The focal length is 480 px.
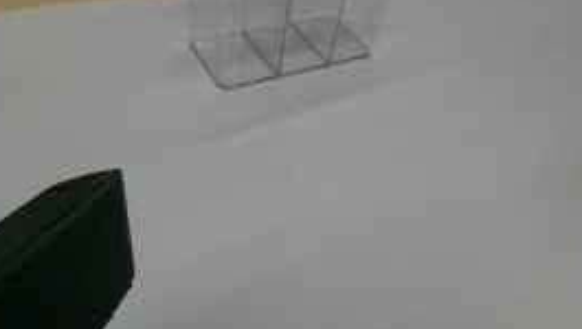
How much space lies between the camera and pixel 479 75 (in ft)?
1.224

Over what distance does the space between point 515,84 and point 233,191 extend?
24.8 centimetres

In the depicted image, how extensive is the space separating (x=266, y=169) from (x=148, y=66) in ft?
0.384

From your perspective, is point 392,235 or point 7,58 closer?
point 392,235

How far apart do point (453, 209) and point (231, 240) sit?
0.129 meters

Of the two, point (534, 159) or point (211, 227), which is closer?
point (211, 227)

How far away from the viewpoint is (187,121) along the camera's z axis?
297mm

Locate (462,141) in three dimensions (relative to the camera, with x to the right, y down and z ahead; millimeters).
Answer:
(116, -16, 315)

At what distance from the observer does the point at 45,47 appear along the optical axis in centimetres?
32.9

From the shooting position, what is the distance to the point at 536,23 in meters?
0.446

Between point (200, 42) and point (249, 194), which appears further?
point (200, 42)

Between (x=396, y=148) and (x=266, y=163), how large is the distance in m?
0.085

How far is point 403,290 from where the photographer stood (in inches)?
9.18

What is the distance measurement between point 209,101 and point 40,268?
0.249 m

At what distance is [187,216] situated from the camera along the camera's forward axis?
24.9cm

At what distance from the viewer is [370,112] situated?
1.062 feet

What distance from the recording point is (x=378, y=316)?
8.74 inches

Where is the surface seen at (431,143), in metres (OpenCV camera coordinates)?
(0.093, -0.014, 0.310)

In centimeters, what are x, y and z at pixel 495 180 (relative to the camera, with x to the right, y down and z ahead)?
(13.0, 1.0, 29.3)

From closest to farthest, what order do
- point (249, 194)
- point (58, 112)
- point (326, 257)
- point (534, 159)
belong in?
point (326, 257)
point (249, 194)
point (58, 112)
point (534, 159)

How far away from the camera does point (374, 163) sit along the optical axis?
0.291 metres

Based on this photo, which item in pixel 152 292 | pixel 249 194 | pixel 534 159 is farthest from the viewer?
pixel 534 159

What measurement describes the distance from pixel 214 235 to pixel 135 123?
0.306 ft
